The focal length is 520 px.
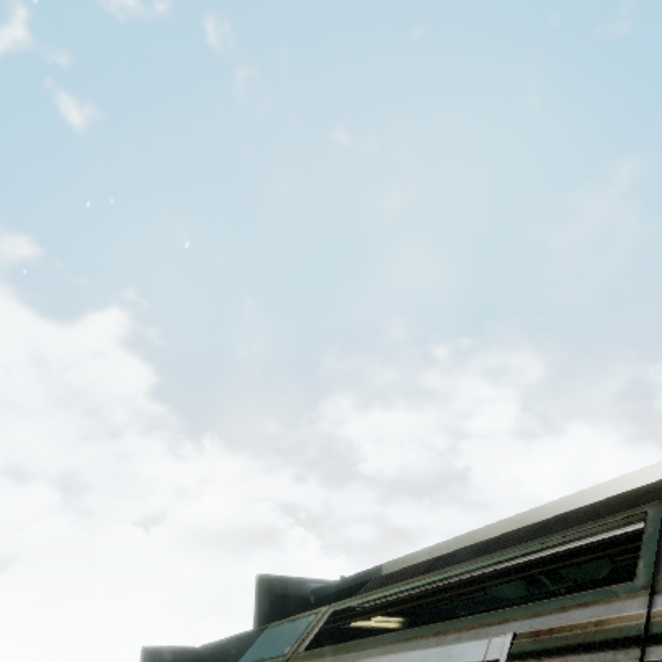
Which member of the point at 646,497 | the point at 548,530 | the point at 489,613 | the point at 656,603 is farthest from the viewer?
the point at 548,530

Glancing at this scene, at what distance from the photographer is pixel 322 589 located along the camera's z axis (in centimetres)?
877

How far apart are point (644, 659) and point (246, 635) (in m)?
5.63

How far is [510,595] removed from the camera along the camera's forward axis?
26.0 ft

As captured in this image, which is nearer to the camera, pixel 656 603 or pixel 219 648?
pixel 656 603

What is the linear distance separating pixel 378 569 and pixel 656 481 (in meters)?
4.41

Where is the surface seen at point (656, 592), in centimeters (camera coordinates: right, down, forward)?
(155, 127, 246)

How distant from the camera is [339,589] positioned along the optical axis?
27.6 ft

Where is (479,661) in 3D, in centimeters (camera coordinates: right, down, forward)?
(84, 191, 288)

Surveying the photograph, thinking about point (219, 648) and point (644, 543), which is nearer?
point (644, 543)

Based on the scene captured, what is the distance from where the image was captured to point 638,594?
252cm

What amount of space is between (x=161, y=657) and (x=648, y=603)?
7.12 m

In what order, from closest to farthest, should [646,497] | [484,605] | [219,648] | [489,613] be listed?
1. [489,613]
2. [646,497]
3. [219,648]
4. [484,605]

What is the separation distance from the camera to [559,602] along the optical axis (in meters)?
2.87

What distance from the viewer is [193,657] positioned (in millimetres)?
7329

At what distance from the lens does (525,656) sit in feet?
8.75

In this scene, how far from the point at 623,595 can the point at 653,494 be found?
2357 millimetres

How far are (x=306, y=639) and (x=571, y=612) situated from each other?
3106 millimetres

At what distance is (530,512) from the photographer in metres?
5.96

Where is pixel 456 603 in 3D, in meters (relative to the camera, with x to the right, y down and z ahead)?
(2.12, 4.69, 8.62)

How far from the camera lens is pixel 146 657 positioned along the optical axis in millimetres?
7115

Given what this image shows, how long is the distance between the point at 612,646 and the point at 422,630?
1587mm

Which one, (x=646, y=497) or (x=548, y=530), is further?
(x=548, y=530)
